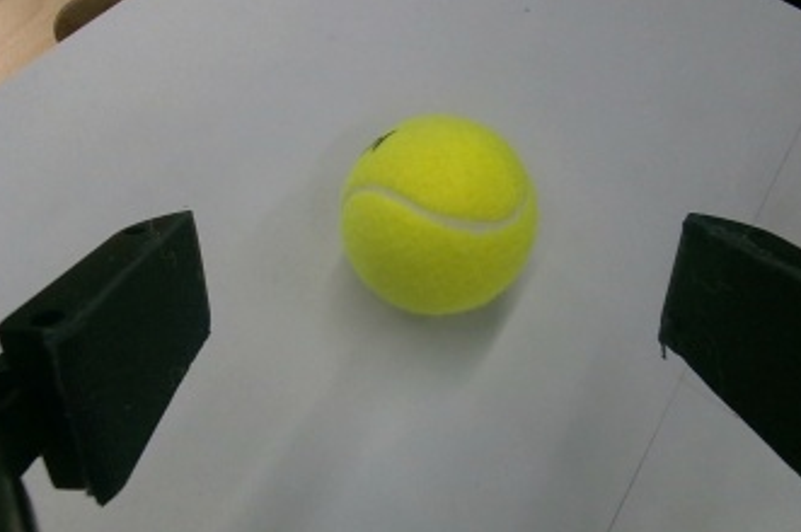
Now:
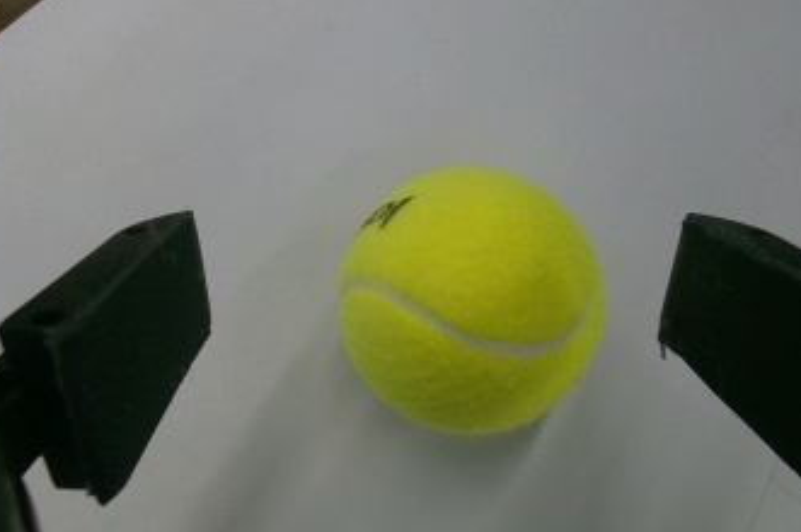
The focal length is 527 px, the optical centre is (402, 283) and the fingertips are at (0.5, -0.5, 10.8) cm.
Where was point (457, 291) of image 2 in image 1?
[427, 181]
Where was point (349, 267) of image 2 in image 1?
[349, 181]
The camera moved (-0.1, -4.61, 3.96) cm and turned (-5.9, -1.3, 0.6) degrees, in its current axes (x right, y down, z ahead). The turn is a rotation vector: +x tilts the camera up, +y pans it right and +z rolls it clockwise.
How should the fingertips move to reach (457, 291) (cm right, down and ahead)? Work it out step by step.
Match in image 1: (427, 181)
Lens distortion: small
With the camera's turn undone = (427, 181) rotated by (5.9, 1.3, -0.6) degrees = (438, 123)
Shift in y = 123 - 291 = -168 px
Pixels from centre = 123 - 283 = -160 px
Depth = (focal length · move down - pixels from centre · move ahead) / shift = (527 · (-4.61) - (-160) · 3.96) / (-168) = (-2429.47 - (-633.6)) / (-168) = -1795.87 / (-168) = 10.7 cm
Right of the camera = (x - centre x) · depth / focal length = (457 - 402) · 10.7 / 527 = 1.1 cm
Down from the camera = (y - centre y) · depth / focal length = (291 - 283) · 10.7 / 527 = 0.2 cm
Offset = (right, down, depth) - fingertips = (1.1, 0.2, 10.7) - (0.5, -0.5, 10.8) = (0.6, 0.7, -0.1) cm
Between the fingers? yes
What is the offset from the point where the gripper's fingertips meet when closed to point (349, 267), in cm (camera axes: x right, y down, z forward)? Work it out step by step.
Match in image 1: (349, 181)
Lens distortion: small
With the camera's turn undone = (349, 181) rotated by (5.9, 1.3, -0.6) degrees = (358, 124)
Shift in y = 124 - 267 = -143 px
Pixels from centre = 124 - 283 = -159 px
Depth = (focal length · move down - pixels from centre · move ahead) / shift = (527 · (-4.61) - (-159) · 3.96) / (-143) = (-2429.47 - (-629.64)) / (-143) = -1799.83 / (-143) = 12.6 cm
Right of the camera = (x - centre x) · depth / focal length = (349 - 402) · 12.6 / 527 = -1.3 cm
Down from the camera = (y - centre y) · depth / focal length = (267 - 283) · 12.6 / 527 = -0.4 cm
Offset = (right, down, depth) - fingertips = (-1.3, -0.4, 12.6) - (0.5, -0.5, 10.8) = (-1.8, 0.1, 1.8) cm
Between the fingers? no
